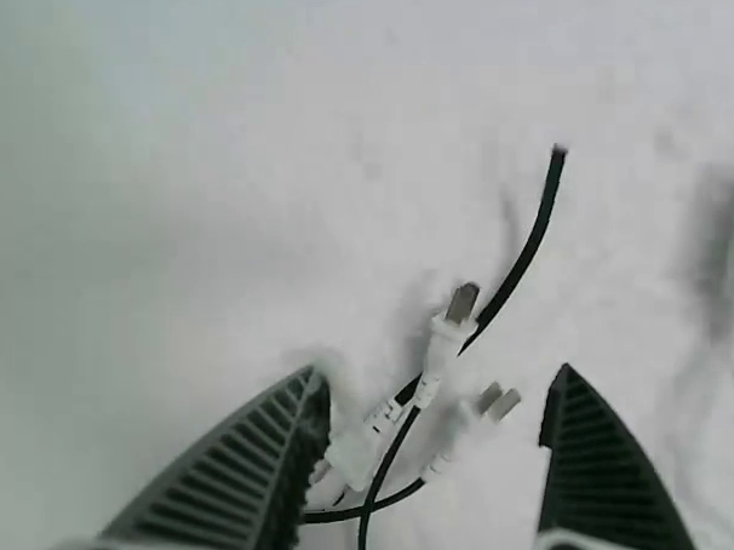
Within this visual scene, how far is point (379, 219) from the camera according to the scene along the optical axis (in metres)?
0.209

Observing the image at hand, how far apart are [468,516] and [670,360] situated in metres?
0.107

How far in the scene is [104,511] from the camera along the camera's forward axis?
0.834 ft

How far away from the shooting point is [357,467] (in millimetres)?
238

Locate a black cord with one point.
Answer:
(531,245)

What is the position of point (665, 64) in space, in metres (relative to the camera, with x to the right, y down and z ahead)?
(0.095, -0.067, 0.177)

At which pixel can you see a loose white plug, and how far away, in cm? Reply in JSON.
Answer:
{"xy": [442, 339], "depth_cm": 21.7}

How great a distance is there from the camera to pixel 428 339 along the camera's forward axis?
0.221 metres

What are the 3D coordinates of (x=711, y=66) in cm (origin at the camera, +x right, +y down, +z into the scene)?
(10.9, -6.6, 17.6)

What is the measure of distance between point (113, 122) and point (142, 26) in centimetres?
3.7

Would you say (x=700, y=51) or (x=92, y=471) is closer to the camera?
(x=700, y=51)

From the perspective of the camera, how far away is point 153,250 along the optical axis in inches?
8.56

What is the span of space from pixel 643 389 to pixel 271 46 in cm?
18.9

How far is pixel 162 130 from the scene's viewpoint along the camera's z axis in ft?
0.681

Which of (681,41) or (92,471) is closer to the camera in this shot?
(681,41)

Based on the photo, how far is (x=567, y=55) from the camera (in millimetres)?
183

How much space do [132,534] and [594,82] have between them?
0.180 metres

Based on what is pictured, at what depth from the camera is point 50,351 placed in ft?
0.751
